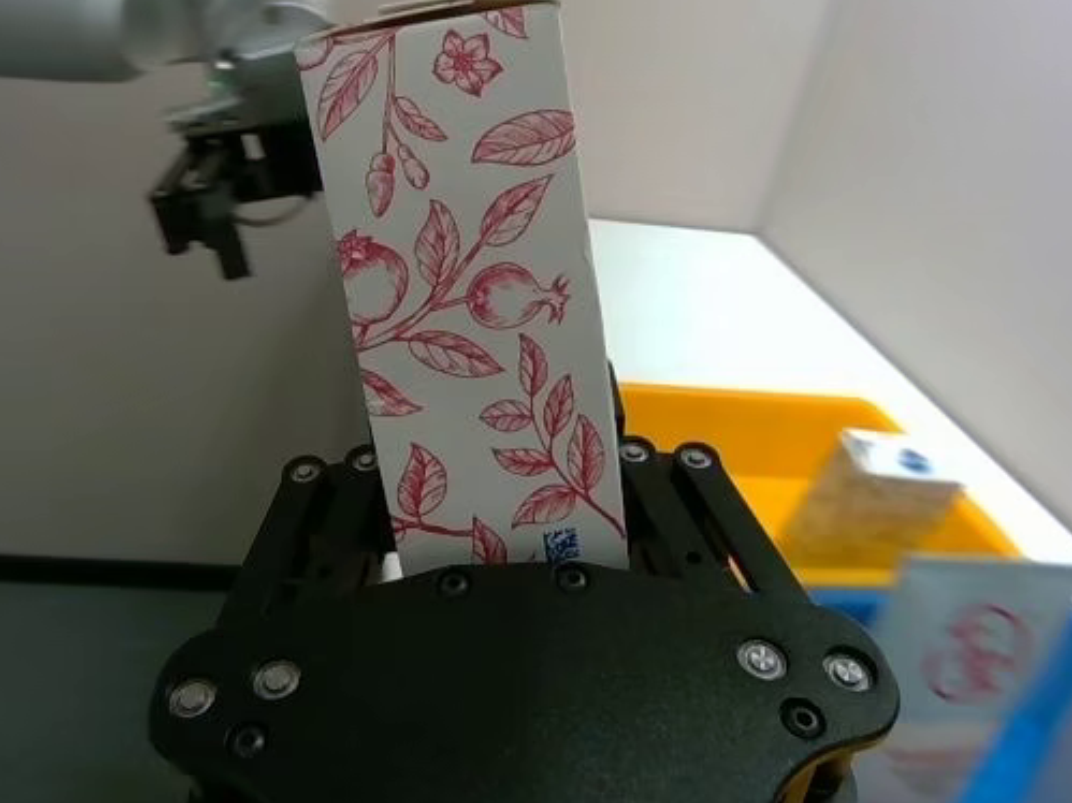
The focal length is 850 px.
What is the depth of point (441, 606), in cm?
11.9
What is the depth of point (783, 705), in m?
0.102
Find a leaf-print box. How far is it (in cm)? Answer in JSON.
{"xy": [437, 101], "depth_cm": 12.8}
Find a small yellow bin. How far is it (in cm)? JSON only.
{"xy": [776, 439], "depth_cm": 56.0}
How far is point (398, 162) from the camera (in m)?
0.130
